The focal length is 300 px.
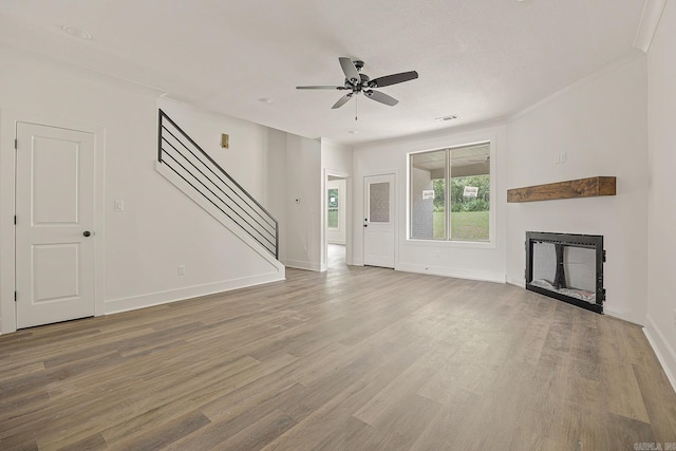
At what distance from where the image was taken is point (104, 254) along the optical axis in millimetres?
3771

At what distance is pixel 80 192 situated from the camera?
362 cm

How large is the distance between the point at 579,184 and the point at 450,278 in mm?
2767

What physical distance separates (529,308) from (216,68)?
4915 mm

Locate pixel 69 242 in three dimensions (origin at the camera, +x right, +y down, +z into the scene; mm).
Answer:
(-3125, 196, 3539)

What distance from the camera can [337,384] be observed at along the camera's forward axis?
7.00 feet

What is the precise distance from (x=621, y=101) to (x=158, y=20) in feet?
16.4

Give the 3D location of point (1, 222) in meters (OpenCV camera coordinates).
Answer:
(-3.48, -0.03, 3.14)

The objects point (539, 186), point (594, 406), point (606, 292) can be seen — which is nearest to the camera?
point (594, 406)

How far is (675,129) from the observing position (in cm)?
231

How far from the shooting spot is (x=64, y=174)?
3521 millimetres

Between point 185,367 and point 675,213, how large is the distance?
154 inches

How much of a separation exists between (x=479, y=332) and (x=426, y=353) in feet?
2.75

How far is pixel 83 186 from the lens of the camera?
11.9 feet

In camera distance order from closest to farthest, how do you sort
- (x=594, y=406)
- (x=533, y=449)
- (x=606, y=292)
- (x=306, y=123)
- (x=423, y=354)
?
(x=533, y=449), (x=594, y=406), (x=423, y=354), (x=606, y=292), (x=306, y=123)

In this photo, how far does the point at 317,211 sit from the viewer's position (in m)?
6.86

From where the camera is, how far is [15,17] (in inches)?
106

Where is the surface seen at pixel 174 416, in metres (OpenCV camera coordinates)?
(-0.96, 1.13, 1.79)

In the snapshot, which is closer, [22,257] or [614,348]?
[614,348]

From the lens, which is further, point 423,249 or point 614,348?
point 423,249

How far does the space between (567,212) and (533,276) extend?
46.7 inches

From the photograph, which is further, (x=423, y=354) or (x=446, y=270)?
(x=446, y=270)

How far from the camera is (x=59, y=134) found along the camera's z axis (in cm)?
348
